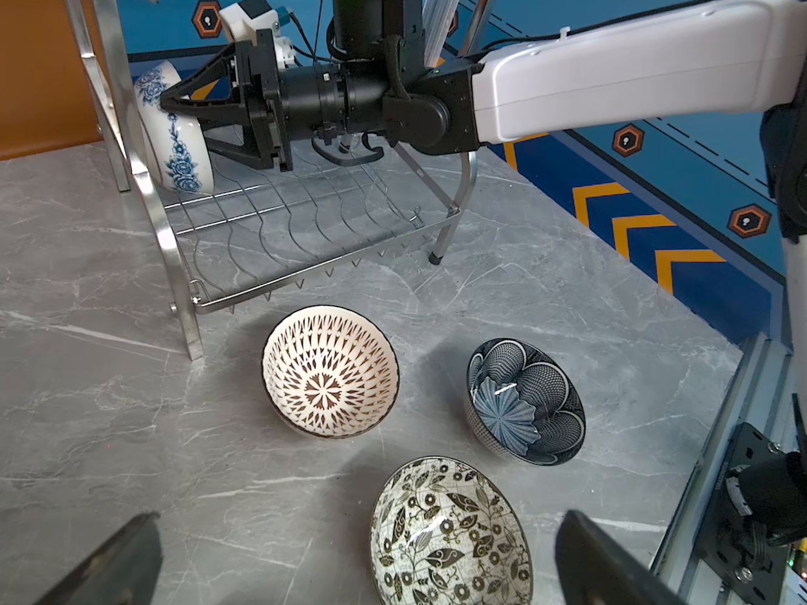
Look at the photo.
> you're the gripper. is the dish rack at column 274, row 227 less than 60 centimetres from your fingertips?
yes
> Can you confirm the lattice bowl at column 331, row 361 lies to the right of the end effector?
no
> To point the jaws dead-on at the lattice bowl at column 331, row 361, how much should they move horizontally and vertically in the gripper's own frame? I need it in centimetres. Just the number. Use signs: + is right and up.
-2.8, -12.9
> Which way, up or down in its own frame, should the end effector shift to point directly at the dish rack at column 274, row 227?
down
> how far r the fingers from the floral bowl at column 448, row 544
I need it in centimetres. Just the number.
26.6
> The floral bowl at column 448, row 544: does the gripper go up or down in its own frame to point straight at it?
down
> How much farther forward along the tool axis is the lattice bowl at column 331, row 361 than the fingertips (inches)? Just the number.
10.0
